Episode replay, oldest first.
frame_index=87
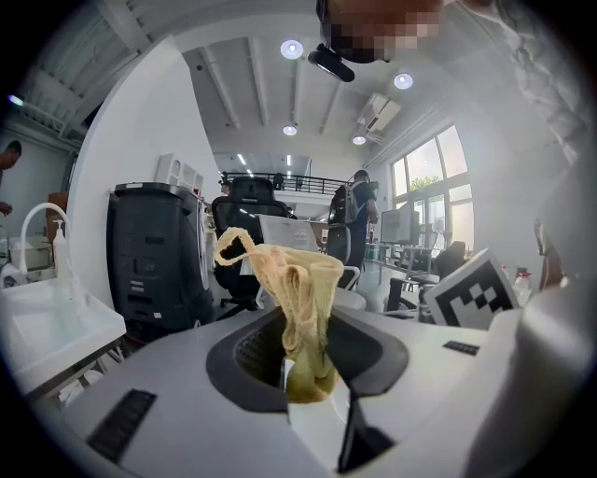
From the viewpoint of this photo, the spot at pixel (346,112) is 409 cm away.
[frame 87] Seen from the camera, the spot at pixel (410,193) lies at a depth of 425 cm.
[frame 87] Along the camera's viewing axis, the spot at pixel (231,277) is 90 cm out.
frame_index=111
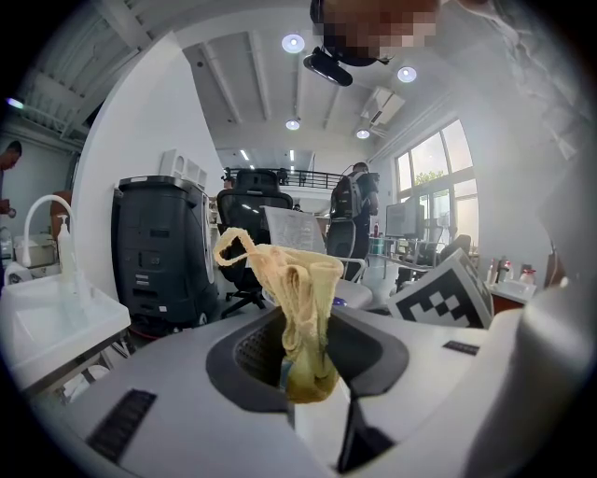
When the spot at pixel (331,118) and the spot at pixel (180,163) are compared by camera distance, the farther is the spot at pixel (331,118).
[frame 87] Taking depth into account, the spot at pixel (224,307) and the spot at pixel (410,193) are 609 cm apart.
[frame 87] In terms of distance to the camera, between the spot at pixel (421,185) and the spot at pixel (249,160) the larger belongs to the spot at pixel (249,160).
